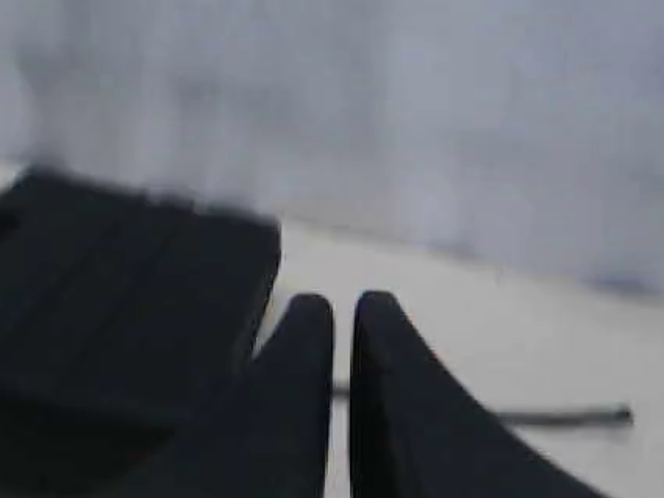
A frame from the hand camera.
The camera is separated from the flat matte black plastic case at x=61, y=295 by 0.444 m.
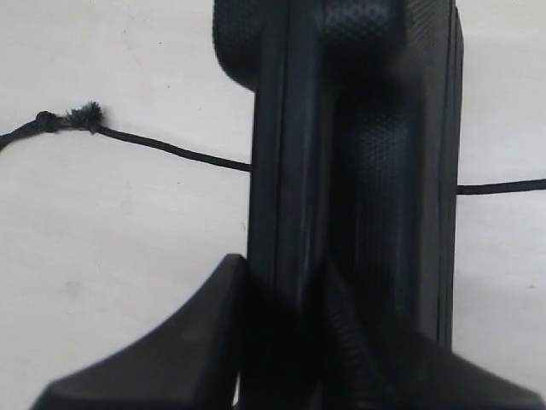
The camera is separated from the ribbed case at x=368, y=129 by 0.124 m.
